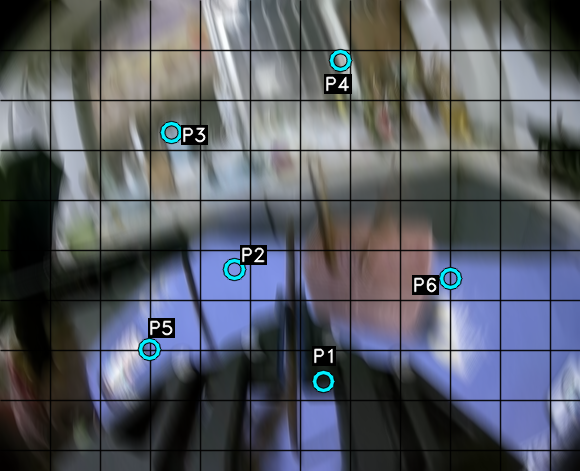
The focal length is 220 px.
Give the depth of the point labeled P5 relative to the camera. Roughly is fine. 33 centimeters
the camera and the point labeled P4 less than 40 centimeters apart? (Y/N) N
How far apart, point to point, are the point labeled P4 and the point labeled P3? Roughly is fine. 109 centimeters
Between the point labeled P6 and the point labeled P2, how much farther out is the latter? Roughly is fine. 19 centimeters
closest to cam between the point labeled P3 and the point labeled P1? the point labeled P1
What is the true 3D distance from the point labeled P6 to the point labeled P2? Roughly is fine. 46 centimeters
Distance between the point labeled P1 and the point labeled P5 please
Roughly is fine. 42 centimeters
